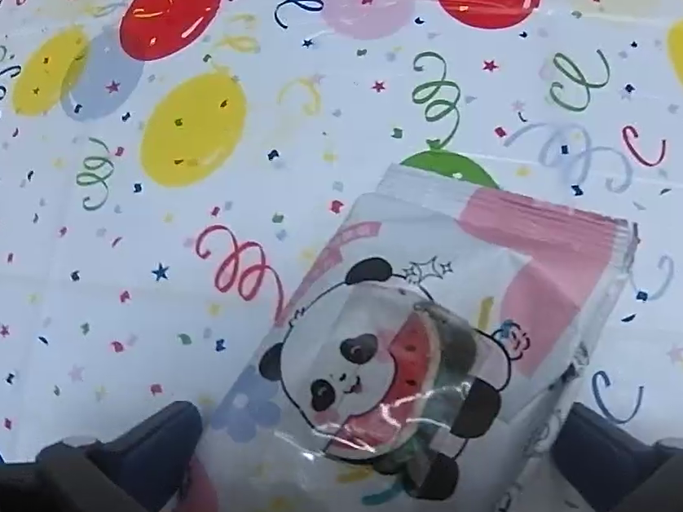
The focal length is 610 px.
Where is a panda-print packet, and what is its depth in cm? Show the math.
Pixel: (399, 395)
Opposite edges: (276, 325), (533, 447)
Apparent span = √((533 − 276)² + (447 − 325)²) = 284 px
Physical span ≈ 6.4 cm
Distance from the camera = focal length × physical span / apparent span = 610 × 6.4 / 284 = 13.7 cm
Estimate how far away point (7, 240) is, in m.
0.186
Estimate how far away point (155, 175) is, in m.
0.188
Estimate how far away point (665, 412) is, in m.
0.149
